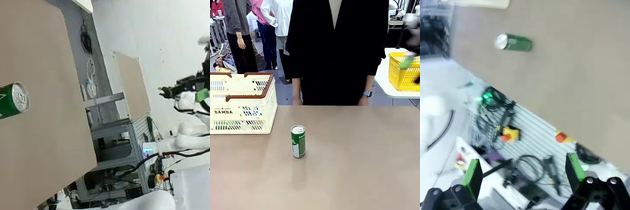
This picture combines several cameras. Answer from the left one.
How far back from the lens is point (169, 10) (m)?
Around 4.367 meters

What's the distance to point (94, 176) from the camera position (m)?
Around 2.975 meters

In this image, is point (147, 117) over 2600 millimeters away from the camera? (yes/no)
Yes

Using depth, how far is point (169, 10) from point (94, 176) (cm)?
Around 266.1 centimeters

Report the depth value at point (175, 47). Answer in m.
Around 4.361 meters

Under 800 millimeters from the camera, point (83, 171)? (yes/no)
No

